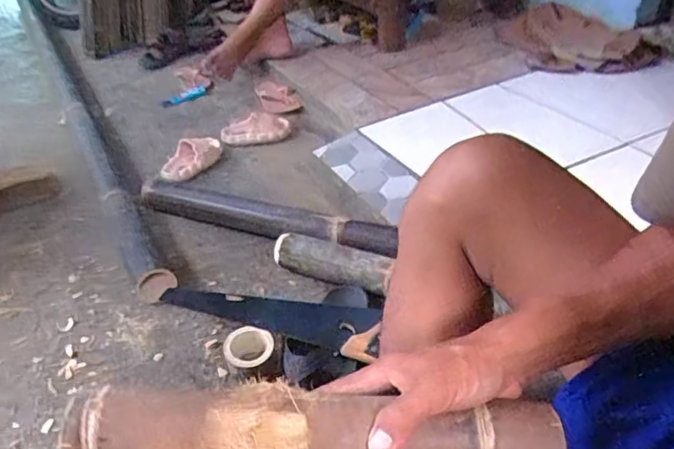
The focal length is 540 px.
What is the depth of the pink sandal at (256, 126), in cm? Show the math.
Opposite edges: (220, 133), (291, 125)
True size ≈ 18.6 cm
Apparent size = sqrt((291 - 220)^2 + (133 - 125)^2) = 71 px
Distance = focal length * true size / apparent size = 540 * 18.6 / 71 = 141.5 cm
